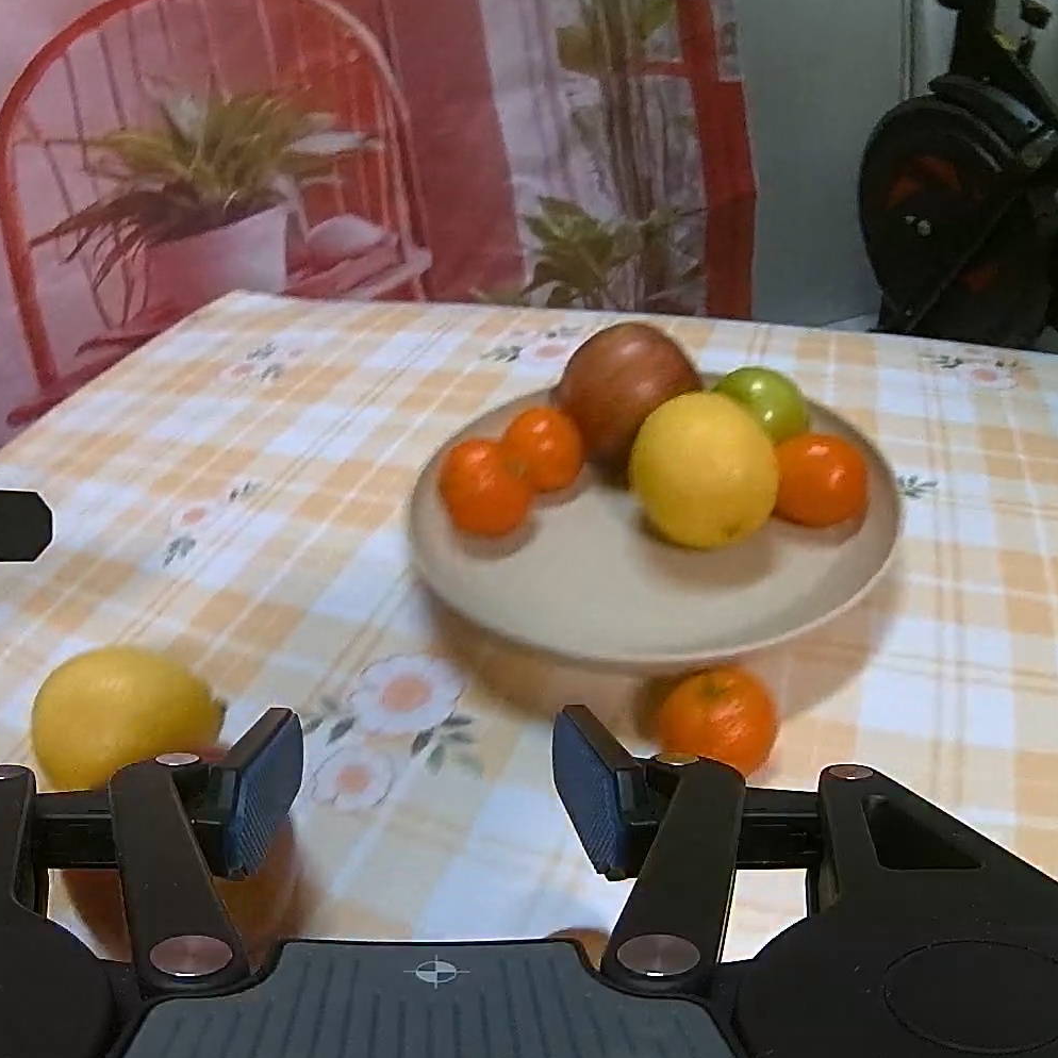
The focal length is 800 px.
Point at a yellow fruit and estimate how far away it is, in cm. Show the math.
Location: (703, 467)
Opposite edges: (667, 402), (739, 538)
Apparent size = √((739 − 667)² + (538 − 402)²) = 154 px
True size ≈ 5.6 cm
Distance from the camera = focal length × true size / apparent size = 800 × 5.6 / 154 = 29.1 cm
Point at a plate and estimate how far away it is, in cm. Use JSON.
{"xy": [578, 588], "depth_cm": 29.2}
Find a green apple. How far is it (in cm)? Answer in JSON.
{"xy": [761, 390], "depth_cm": 30.2}
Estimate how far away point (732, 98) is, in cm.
86.6
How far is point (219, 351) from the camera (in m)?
0.58
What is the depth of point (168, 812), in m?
0.08
